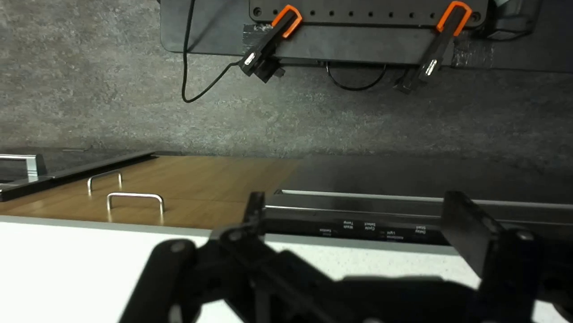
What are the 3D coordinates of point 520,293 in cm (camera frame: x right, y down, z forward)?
(5.8, 3.3, 8.1)

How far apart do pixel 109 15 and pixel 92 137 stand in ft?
1.719

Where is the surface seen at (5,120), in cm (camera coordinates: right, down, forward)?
(-131.0, -19.4, 152.6)

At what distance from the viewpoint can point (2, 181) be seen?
76.0cm

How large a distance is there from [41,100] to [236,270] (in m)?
1.772

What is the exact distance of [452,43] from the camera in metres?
0.430

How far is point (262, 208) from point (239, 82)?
123.2cm

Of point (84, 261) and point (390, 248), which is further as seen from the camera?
point (84, 261)

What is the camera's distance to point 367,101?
4.078 feet

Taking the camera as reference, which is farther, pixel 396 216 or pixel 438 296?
pixel 396 216

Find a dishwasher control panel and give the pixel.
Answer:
(358, 229)

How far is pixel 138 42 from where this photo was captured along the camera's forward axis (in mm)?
1350

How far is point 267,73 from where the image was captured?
20.62 inches

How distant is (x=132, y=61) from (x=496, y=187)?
4.479ft

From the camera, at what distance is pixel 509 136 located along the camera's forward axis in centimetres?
118.7

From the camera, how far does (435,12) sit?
408 millimetres

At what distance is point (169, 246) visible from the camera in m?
0.106

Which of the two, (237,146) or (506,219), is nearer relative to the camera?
(506,219)
